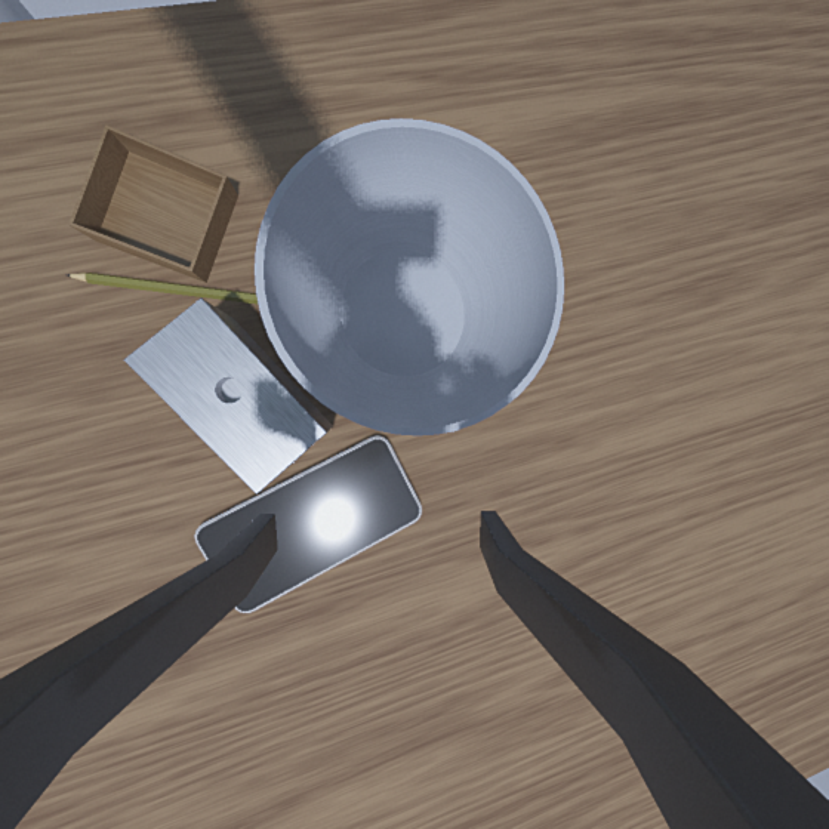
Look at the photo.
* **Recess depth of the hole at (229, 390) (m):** 0.010m
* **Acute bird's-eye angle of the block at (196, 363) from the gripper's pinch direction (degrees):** 49 degrees
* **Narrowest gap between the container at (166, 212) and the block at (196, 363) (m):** 0.032m
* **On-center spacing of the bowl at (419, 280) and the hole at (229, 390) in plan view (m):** 0.130m
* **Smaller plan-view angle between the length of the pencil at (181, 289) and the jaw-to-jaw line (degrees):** 5 degrees
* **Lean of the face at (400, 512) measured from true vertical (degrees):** 90 degrees
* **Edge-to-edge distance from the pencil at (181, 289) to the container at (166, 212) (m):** 0.004m
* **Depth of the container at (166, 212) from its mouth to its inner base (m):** 0.021m
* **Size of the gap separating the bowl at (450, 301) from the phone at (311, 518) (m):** 0.033m
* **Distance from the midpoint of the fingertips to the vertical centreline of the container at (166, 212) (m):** 0.236m
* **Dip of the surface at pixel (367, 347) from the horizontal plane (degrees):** 0 degrees
